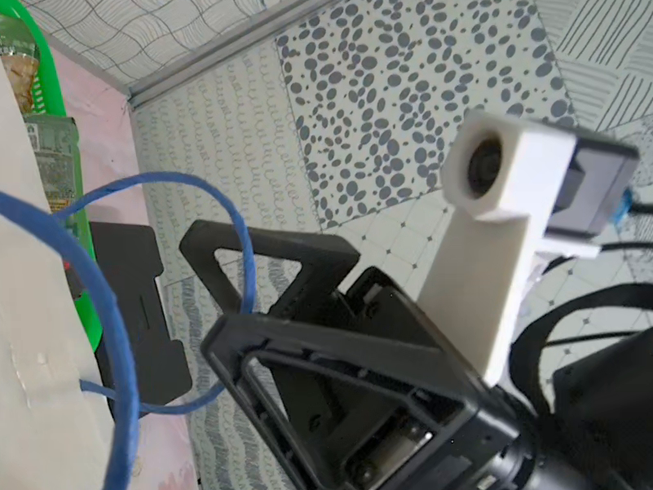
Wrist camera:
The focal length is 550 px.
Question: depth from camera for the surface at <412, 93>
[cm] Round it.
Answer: I'd estimate 89 centimeters.

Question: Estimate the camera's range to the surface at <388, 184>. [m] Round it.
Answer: It's about 0.87 meters away.

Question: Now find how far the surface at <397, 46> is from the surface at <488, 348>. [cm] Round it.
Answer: ~76 centimeters

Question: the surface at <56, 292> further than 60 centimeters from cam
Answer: no

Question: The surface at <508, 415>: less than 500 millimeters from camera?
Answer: yes

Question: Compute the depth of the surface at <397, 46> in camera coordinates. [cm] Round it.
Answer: The camera is 90 centimeters from the surface at <397, 46>.

